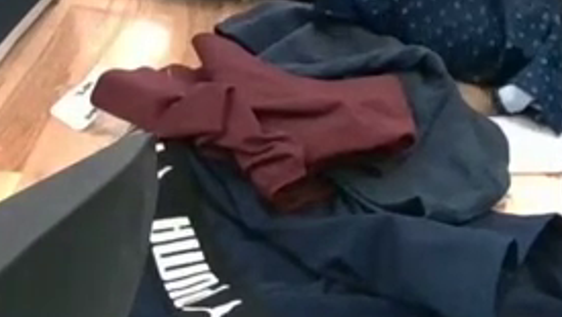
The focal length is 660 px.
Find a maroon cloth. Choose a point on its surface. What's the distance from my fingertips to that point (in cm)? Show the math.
Where the fingertips would meet: at (366, 180), depth ≈ 11.0 cm
Maroon cloth: at (293, 123), depth ≈ 44.0 cm
Ahead = object depth - fingertip depth = 44.0 - 11.0 = 33.0 cm
Right of the fingertips ≈ -1.8 cm
Down from the fingertips ≈ 2.0 cm
Straight-line distance = sqrt(ahead^2 + right^2 + down^2) = sqrt(33.0^2 + (-1.8)^2 + 2.0^2) = 33.1 cm
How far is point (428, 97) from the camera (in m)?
0.517
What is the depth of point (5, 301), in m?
0.063
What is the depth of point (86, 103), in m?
0.512
